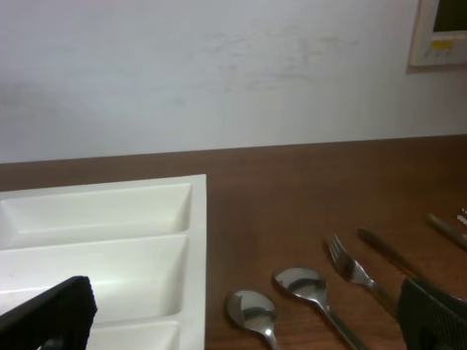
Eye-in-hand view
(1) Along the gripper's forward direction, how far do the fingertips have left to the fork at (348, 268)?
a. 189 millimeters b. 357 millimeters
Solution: a.
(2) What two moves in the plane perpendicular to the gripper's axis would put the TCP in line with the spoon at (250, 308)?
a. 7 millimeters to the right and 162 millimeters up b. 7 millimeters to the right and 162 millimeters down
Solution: b.
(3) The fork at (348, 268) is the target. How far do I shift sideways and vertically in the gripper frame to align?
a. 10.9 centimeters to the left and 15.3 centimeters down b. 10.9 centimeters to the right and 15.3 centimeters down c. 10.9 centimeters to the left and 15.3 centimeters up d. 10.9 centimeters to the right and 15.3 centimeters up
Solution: b.
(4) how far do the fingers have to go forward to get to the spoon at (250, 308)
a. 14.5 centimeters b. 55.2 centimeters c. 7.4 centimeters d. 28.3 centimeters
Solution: a.
